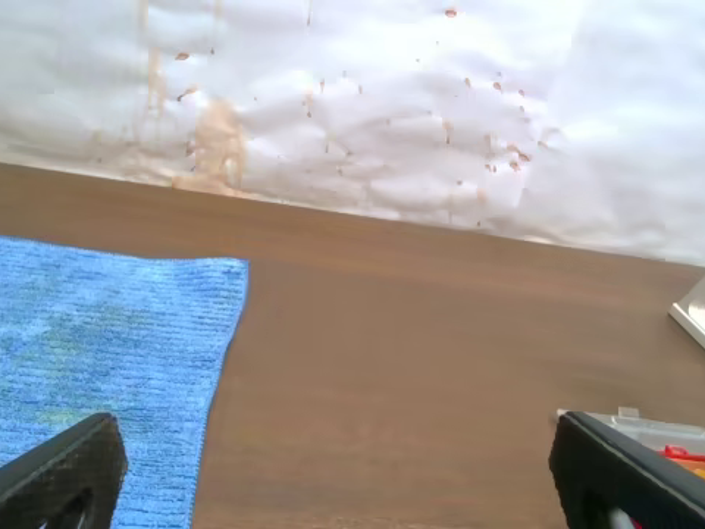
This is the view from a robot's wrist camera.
Approach-axis distance from fingertips to the cloth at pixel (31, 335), please. Round it.
Approx. 0.20 m

Is the cloth located on the left relative to the gripper in this image? Answer yes or no.
Yes

